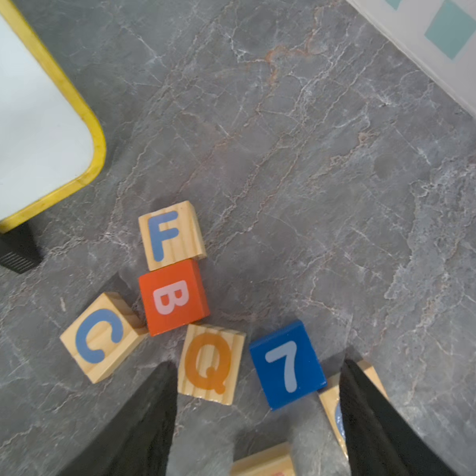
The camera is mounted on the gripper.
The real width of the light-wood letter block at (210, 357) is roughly 1.1 in.
